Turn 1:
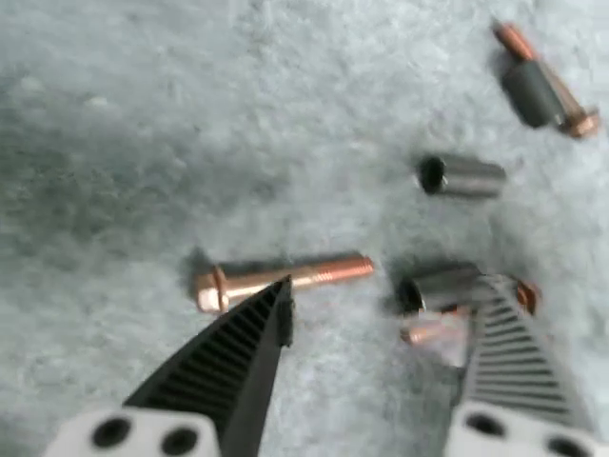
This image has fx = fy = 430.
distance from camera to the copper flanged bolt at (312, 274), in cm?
Maybe 16.9 centimeters.
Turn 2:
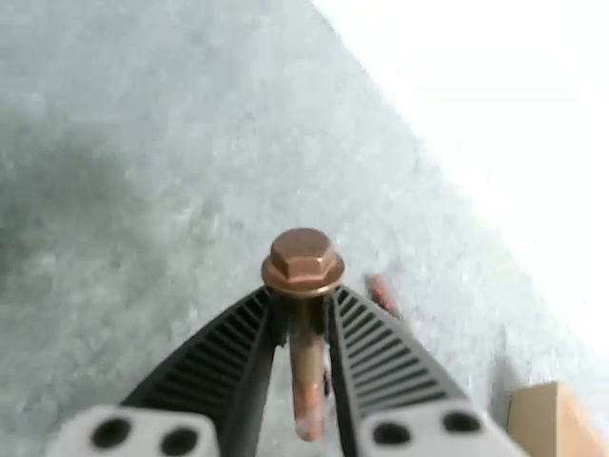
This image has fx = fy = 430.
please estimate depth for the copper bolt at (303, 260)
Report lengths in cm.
About 11.0 centimeters.
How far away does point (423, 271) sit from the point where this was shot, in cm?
Depth: 34.2 centimeters.
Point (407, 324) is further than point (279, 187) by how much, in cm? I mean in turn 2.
My estimate is 4.0 centimeters.
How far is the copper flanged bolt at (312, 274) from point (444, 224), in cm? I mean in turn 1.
That's roughly 7.0 centimeters.
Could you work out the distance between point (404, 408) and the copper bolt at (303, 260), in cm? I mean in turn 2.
Straight line: 4.4 centimeters.
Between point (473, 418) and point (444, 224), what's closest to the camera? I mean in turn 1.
Point (473, 418) is the nearer one.
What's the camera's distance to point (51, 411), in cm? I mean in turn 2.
Maybe 14.1 centimeters.
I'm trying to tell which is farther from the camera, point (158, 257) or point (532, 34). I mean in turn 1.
Point (532, 34) is the farther one.
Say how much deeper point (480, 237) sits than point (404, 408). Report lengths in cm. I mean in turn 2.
Estimated 37.1 centimeters.
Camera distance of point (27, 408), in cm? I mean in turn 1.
I'd say 14.0 centimeters.
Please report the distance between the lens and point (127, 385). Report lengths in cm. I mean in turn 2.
Roughly 16.0 centimeters from the viewpoint.
